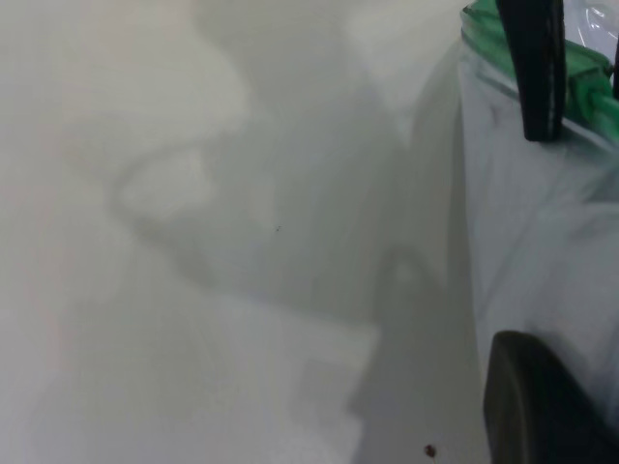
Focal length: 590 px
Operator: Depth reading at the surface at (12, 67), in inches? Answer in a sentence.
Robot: The surface at (12, 67) sits about 13.1 in away.
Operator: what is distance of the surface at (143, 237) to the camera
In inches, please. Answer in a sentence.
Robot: Its depth is about 11.3 in.
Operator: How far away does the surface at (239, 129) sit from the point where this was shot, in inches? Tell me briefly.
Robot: About 12.5 in.
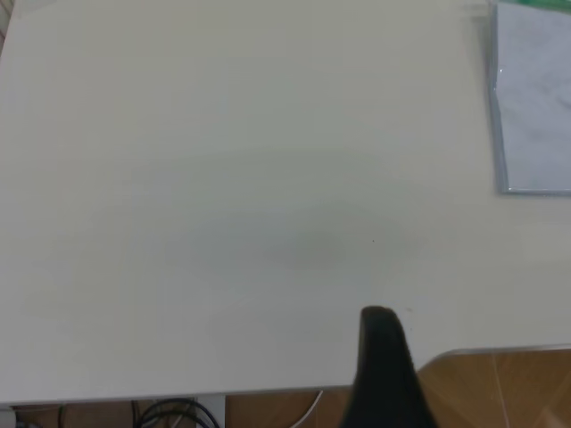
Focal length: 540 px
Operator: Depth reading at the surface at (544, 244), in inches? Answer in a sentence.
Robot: The surface at (544, 244) sits about 19.7 in away.
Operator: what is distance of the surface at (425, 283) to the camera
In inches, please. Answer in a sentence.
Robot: Its depth is about 19.1 in.
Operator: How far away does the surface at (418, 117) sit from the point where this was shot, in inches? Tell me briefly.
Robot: About 22.2 in.
